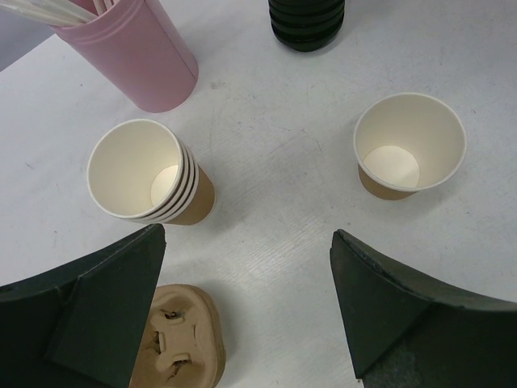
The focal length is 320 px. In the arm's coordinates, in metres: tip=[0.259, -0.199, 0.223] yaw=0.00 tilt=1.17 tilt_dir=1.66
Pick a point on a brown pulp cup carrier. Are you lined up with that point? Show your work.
Brown pulp cup carrier: at (182, 355)
Spot straight below the gripper: (291, 264)
Gap right in the image ≈ -0.109 m
Gap up in the image ≈ -0.092 m
Image right, in the arm's axes = (cos(yaw), sin(yaw)) = (cos(0.00), sin(0.00)) = (1.000, 0.000)
Image up, in the arm's axes = (-sin(yaw), cos(yaw)) = (0.000, 1.000)
Move = gap right · image right + gap up · image up = -0.109 · (1.000, 0.000) + (-0.092) · (0.000, 1.000) = (-0.109, -0.092) m
Goal = tip + move = (0.259, -0.199) + (-0.109, -0.092) = (0.150, -0.291) m
Distance to move = √((-0.109)² + (-0.092)²) = 0.143 m
Lined up (within 0.02 m)? 0.143 ≥ 0.02, so no
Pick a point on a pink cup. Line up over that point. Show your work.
Pink cup: at (133, 44)
Spot straight below the gripper: (291, 264)
Gap right in the image ≈ -0.142 m
Gap up in the image ≈ 0.208 m
Image right, in the arm's axes = (cos(yaw), sin(yaw)) = (cos(0.00), sin(0.00)) = (1.000, 0.000)
Image up, in the arm's axes = (-sin(yaw), cos(yaw)) = (0.000, 1.000)
Move = gap right · image right + gap up · image up = -0.142 · (1.000, 0.000) + 0.208 · (0.000, 1.000) = (-0.142, 0.208) m
Goal = tip + move = (0.259, -0.199) + (-0.142, 0.208) = (0.117, 0.009) m
Distance to move = √((-0.142)² + 0.208²) = 0.252 m
Lined up before the move (within 0.02 m)? 0.252 ≥ 0.02, so no
